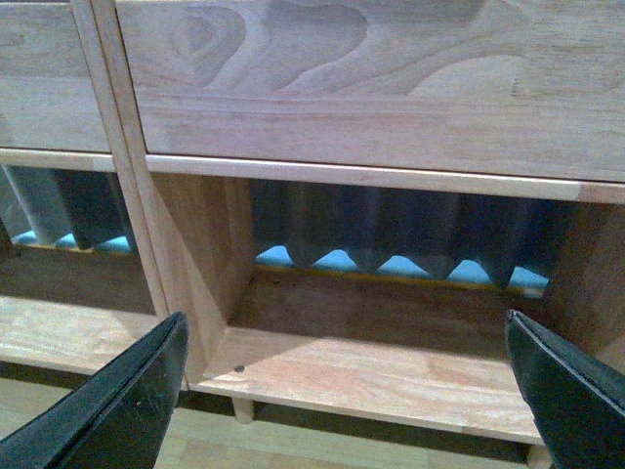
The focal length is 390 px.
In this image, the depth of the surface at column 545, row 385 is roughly nine centimetres.
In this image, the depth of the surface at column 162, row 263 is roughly forty-seven centimetres.
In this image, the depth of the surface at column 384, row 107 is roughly thirty-three centimetres.
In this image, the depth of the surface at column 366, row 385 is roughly fifty-nine centimetres.
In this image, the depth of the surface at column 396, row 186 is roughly thirty-six centimetres.
